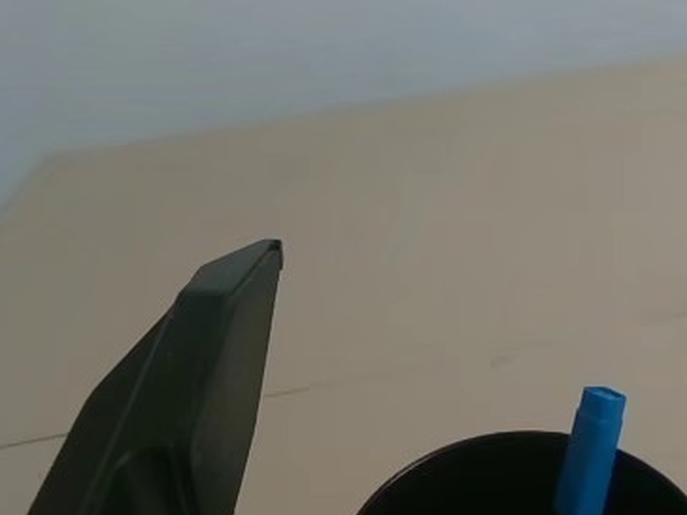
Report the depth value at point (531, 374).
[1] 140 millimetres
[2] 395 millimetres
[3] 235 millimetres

2

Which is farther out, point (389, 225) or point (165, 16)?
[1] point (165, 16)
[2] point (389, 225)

1

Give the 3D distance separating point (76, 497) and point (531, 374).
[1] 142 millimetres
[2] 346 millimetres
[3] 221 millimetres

2

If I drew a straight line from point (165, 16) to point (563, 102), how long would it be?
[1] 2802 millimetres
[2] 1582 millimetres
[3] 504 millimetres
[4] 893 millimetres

3

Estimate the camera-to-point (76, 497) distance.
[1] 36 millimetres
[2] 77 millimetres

2

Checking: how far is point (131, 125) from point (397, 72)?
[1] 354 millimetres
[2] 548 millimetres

1

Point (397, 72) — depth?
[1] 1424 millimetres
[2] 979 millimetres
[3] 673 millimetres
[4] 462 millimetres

2

